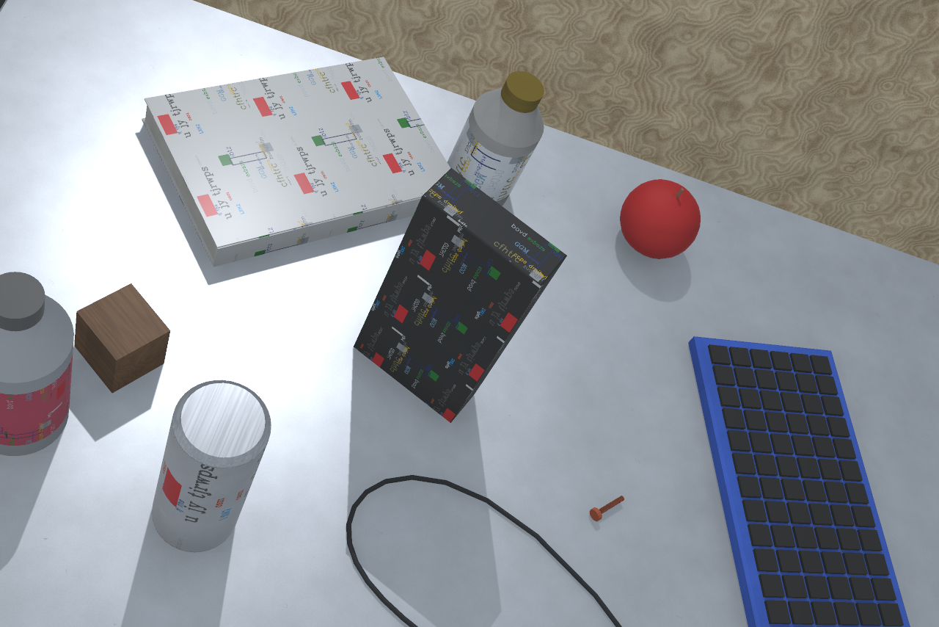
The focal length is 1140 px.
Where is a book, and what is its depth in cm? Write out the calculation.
Position in the image: (294, 156)
Edges: (173, 184), (421, 120)
Apparent size = √((421 - 173)² + (184 - 120)²) = 256 px
Real size ≈ 20.9 cm
Distance from the camera = focal length · real size / apparent size = 1140 · 20.9 / 256 = 93.1 cm
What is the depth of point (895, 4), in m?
1.195
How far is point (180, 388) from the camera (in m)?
0.767
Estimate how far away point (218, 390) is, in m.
0.626
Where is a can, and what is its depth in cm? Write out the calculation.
Position in the image: (209, 464)
Edges: (163, 455), (253, 477)
Apparent size = √((253 - 163)² + (477 - 455)²) = 93 px
Real size ≈ 5.0 cm
Distance from the camera = focal length · real size / apparent size = 1140 · 5.0 / 93 = 61.3 cm
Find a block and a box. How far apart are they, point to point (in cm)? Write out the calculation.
Block: pixel (121, 337), depth ≈ 72.5 cm
Box: pixel (455, 294), depth ≈ 72.3 cm
Difference across the image ≈ 21.4 cm
Depth difference = 72.5 - 72.3 = 0.2 cm
Distance = √(difference across the image² + depth difference²) = √(21.4² + 0.2²) = 21.4 cm
